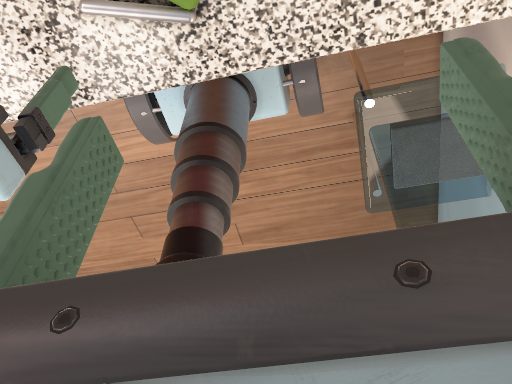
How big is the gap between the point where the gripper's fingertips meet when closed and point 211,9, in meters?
0.44

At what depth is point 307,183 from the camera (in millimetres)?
1864

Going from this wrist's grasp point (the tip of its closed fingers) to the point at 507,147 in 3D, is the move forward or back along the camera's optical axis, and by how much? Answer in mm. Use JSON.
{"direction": "back", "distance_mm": 54}

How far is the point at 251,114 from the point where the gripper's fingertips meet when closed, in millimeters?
1095

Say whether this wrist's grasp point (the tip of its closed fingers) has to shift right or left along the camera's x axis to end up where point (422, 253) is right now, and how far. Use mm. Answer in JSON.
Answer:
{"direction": "right", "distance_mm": 19}

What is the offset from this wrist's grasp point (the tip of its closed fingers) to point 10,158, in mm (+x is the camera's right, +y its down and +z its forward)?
(-169, 6, 153)

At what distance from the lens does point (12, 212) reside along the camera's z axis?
118 mm

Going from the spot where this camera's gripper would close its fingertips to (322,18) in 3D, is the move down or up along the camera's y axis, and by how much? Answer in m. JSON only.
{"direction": "up", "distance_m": 0.181}

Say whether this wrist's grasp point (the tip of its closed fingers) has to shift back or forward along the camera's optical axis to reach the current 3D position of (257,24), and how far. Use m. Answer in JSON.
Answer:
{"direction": "forward", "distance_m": 0.400}

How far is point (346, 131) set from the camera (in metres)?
1.70

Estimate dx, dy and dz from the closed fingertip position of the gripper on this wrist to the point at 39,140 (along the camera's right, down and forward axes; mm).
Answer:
(-154, -8, 164)

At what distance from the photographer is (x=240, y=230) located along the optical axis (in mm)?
2053

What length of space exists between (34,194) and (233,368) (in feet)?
0.29

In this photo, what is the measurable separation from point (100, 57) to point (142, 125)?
717 mm

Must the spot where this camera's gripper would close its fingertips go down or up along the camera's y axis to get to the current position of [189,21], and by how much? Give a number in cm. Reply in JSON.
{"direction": "up", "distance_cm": 17.4}

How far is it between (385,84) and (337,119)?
207 millimetres

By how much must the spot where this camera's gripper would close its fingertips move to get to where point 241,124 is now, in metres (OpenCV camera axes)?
(-0.037, -0.128, 0.890)

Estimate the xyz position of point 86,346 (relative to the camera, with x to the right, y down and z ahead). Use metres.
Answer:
(-0.024, 0.021, 0.063)

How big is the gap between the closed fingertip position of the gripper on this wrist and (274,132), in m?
1.57

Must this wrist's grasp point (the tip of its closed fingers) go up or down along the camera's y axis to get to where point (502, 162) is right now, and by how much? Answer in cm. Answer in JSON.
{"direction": "down", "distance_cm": 2.2}
